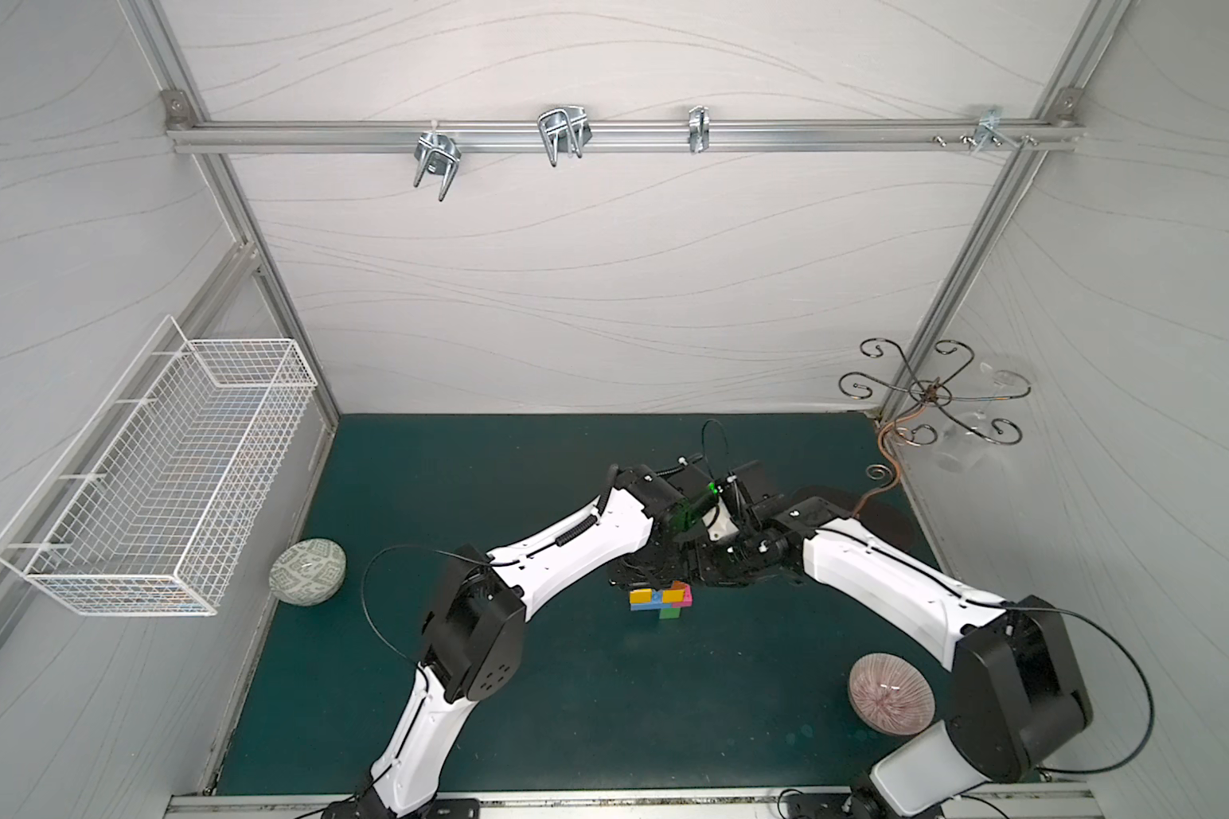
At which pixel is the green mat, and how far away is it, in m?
(805, 683), 0.865 m
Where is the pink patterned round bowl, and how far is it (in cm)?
(883, 687), 84.7 cm
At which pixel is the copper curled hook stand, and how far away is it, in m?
(922, 396), 0.824 m
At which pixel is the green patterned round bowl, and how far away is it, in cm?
(304, 572), 97.8 cm
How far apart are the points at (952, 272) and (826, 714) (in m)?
0.773
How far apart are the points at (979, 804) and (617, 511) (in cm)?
56.8
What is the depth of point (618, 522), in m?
0.604
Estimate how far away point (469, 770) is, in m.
0.804
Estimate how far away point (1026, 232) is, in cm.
89.5
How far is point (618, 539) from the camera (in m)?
0.595
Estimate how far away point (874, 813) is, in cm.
65.8
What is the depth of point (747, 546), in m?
0.666
